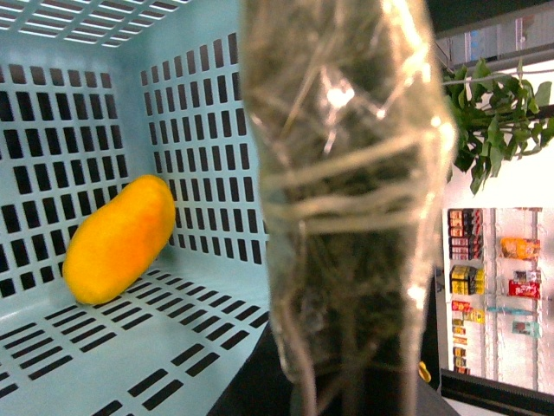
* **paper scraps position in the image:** not in this picture
* **the point at (131, 66) distance to camera:** 12.1 inches
* **proximity winner the point at (215, 332) vs the basket wall seen at (199, 131):** the point at (215, 332)
